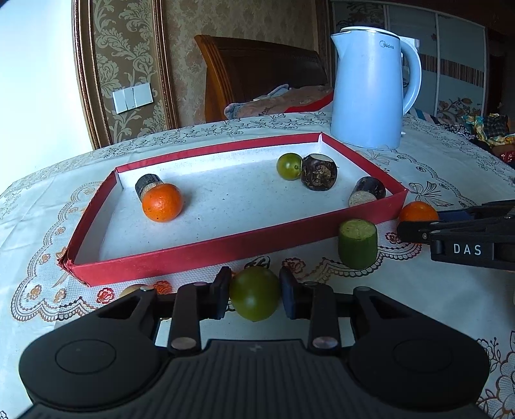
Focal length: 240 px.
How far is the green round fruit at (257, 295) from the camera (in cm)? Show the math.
True size ~ 3.3 cm
Edges: (244, 267), (267, 318)
Size in pixels = sqrt((267 - 244)**2 + (318 - 267)**2) = 56 px
Distance = focal length * true size / size in pixels = 240 * 3.3 / 56 = 14.1 cm
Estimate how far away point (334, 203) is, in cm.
25.3
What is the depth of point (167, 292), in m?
0.17
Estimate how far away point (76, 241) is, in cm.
17.8
